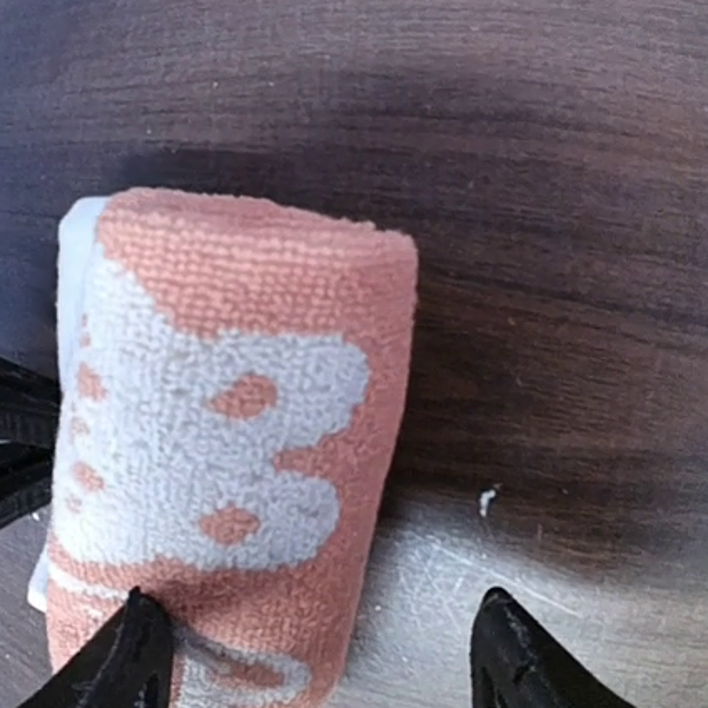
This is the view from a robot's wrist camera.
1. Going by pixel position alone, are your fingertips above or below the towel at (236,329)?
In the frame, the fingertips are below the towel at (236,329).
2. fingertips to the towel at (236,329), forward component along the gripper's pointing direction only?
It's 13 mm.
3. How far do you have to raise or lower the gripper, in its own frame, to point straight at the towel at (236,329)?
The gripper should go 52 mm up.
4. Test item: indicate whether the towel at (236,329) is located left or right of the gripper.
That's left.
